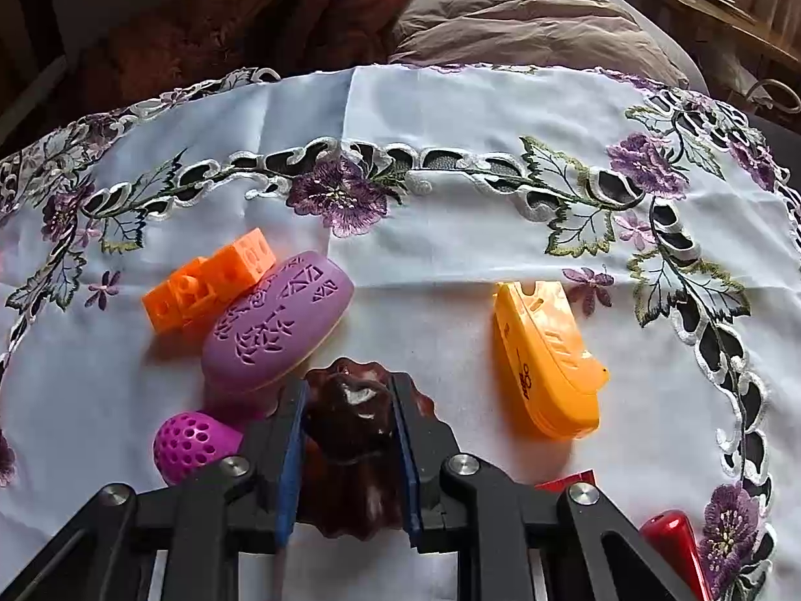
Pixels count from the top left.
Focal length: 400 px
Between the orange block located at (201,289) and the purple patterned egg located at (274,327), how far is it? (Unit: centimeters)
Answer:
roughly 3.9 cm
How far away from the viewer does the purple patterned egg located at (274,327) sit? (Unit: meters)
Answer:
roughly 0.155 m
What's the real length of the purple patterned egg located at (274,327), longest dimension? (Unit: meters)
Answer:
roughly 0.074 m
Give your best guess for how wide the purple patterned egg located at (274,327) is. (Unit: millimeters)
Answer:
roughly 37 mm
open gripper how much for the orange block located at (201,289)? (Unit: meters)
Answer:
roughly 0.026 m
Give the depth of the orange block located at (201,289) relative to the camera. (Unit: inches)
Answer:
roughly 6.6 in
